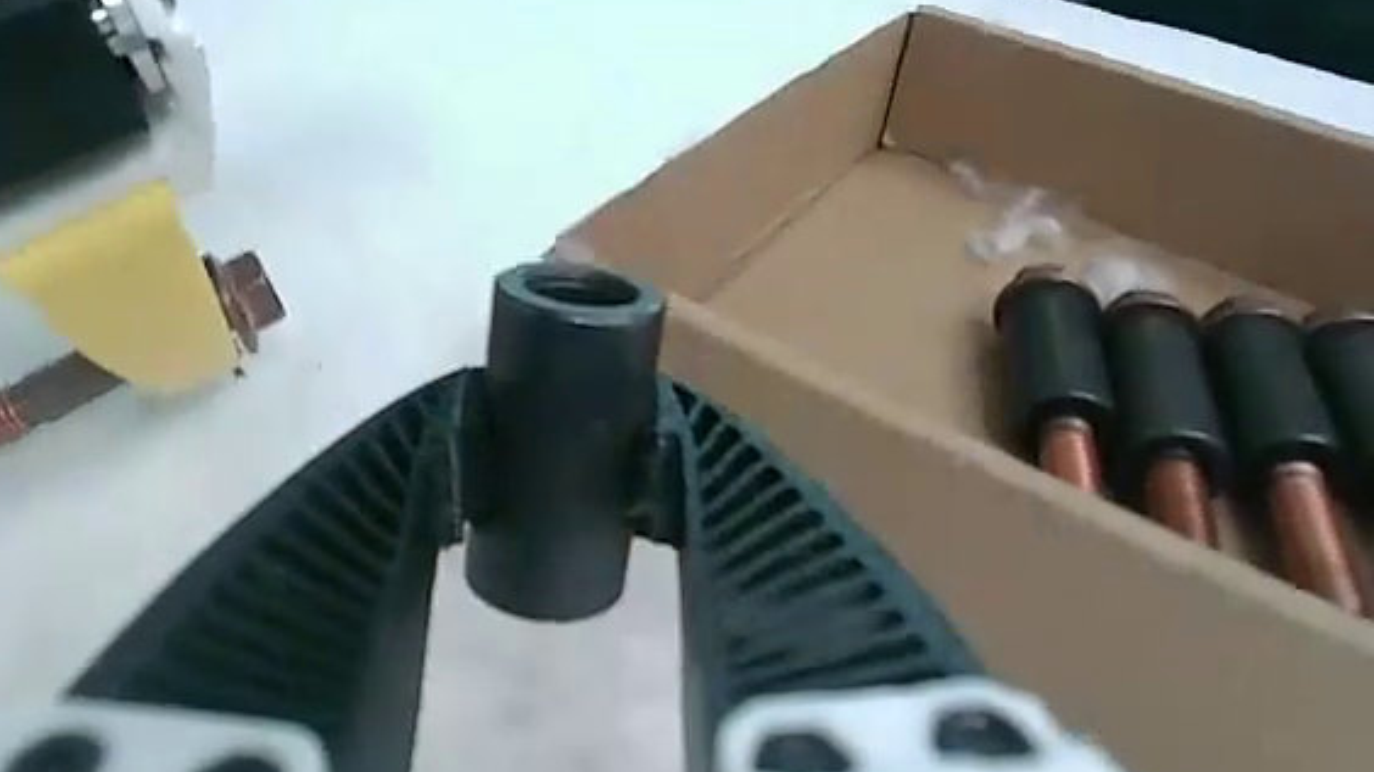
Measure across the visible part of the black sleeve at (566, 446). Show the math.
Physical size: about 4.0 cm
Edges: (566, 261), (566, 622)
Size in the image = 622 - 261 = 361 px
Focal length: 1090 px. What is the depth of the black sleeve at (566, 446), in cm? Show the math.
Depth = focal length * physical size / size in the image = 1090 * 4.0 / 361 = 12.1 cm
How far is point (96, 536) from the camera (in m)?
0.186
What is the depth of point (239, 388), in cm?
21.9
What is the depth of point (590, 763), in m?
0.154
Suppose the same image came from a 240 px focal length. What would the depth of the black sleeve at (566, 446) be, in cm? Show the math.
Depth = focal length * physical size / size in the image = 240 * 4.0 / 361 = 2.7 cm
